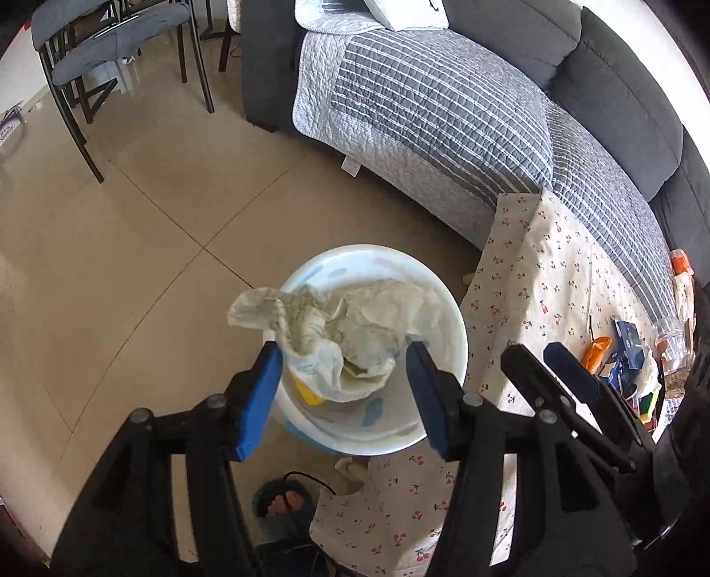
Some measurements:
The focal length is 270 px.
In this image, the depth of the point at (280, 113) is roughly 606 mm.
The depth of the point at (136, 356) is 435 mm.
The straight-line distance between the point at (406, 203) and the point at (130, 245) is 714 mm.
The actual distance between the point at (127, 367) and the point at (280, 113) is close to 712 mm.
